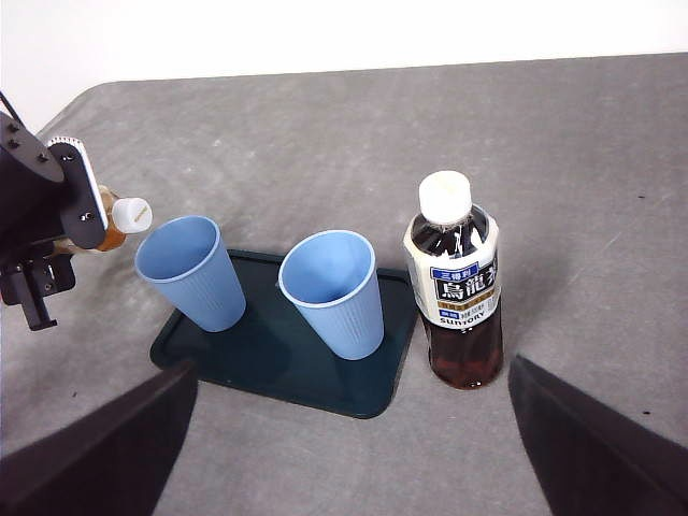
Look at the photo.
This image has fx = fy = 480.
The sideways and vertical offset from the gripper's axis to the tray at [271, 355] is 3in to the left and 8in down.
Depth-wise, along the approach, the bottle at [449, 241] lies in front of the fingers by 7in.
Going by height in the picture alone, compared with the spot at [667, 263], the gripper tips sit lower.
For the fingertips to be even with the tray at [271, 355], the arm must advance 12in.
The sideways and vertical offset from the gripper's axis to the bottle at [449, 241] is 2in to the right and 1in down.
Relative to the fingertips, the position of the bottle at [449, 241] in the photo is higher.
